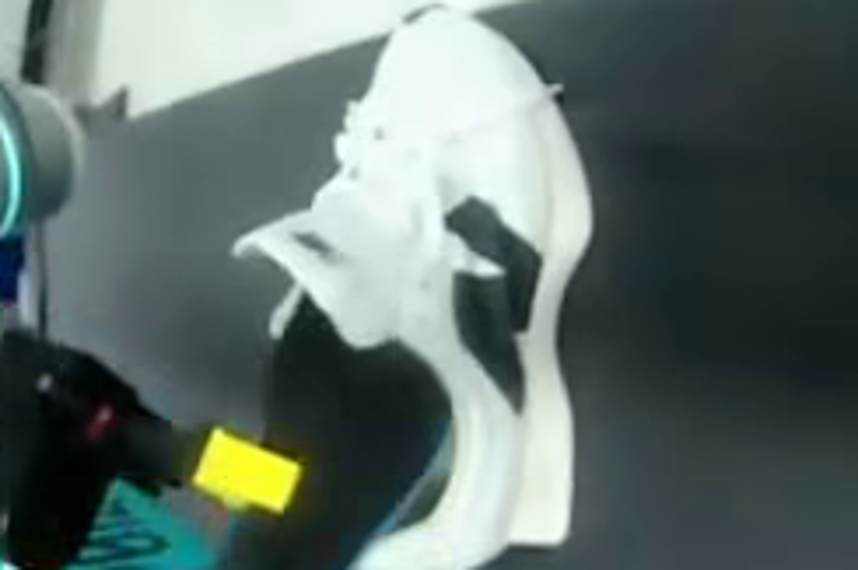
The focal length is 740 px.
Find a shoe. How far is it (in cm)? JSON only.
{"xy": [446, 239], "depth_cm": 33.0}
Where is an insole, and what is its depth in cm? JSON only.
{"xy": [358, 414], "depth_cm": 31.5}
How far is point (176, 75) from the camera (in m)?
2.152
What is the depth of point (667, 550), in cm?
31.7
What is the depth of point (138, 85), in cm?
235.5
